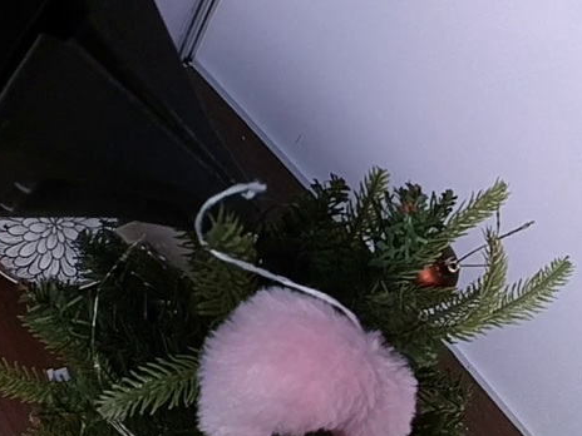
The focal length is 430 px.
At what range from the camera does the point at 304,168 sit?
2.546 ft

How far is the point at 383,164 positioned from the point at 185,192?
61.8 centimetres

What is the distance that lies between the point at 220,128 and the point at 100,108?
0.68m

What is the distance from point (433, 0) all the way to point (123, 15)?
0.58 meters

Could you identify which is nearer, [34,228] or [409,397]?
[409,397]

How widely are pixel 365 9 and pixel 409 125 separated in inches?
7.57

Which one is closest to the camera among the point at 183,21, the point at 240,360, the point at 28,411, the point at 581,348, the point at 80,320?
the point at 240,360

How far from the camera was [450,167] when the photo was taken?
609 mm

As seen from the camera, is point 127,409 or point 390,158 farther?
point 390,158

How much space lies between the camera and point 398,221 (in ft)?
0.49

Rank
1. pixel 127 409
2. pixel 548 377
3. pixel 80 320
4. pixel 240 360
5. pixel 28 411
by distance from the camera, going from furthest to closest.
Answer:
pixel 548 377 → pixel 28 411 → pixel 80 320 → pixel 127 409 → pixel 240 360

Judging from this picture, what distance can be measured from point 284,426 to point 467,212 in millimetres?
143

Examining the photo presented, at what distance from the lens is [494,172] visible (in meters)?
0.57

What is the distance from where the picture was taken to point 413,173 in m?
0.65

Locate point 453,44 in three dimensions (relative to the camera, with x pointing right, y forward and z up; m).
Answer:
(0.227, 0.533, 0.243)

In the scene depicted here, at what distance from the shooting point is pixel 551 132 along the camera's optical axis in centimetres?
49.7

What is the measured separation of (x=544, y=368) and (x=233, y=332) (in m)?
0.73

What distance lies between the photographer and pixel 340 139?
2.323 ft

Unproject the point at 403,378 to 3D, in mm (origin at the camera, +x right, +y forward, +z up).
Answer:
(29, 101, -41)

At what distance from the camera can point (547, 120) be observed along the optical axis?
1.621 ft

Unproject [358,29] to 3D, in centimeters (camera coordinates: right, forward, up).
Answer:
(10.3, 60.9, 29.1)

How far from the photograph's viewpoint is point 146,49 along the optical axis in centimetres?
7.4

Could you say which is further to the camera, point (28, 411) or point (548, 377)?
point (548, 377)
